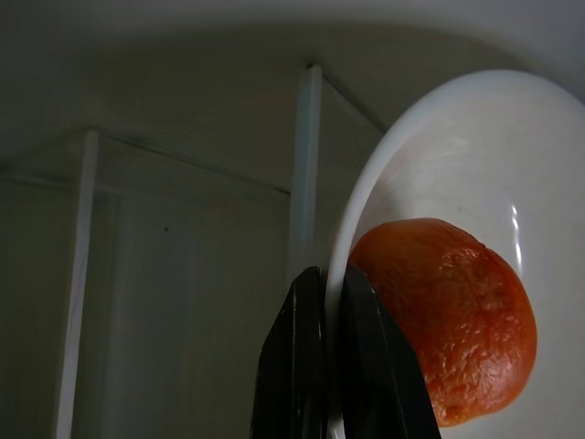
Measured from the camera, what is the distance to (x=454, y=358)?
4.18 inches

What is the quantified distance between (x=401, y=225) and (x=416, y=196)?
2.3 cm

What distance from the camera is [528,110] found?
13.0 cm

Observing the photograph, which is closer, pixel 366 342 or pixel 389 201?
pixel 366 342

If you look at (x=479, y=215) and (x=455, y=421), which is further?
(x=479, y=215)

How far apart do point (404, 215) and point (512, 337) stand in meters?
0.054

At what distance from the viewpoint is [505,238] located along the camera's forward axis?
0.557 feet

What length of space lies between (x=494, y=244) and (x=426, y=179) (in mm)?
53

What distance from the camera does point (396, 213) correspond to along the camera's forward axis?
0.140m

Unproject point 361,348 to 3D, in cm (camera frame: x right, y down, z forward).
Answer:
(1.3, 2.5, 7.0)

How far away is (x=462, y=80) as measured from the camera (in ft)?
0.338

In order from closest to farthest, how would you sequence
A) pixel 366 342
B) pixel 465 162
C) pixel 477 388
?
pixel 366 342
pixel 477 388
pixel 465 162

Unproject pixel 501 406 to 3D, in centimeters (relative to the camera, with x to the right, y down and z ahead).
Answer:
(6.2, 5.7, 11.0)

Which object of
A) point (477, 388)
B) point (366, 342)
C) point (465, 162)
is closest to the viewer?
point (366, 342)

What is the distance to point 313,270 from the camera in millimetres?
89

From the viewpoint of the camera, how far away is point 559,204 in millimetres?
162

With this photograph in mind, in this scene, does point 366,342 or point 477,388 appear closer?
point 366,342

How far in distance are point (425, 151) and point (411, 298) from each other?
5.6 cm

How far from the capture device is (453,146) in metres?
0.141

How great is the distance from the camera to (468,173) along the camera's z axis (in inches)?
6.01

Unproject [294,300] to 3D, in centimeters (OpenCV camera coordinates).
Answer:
(0.0, 1.8, 8.0)

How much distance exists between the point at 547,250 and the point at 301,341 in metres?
0.151
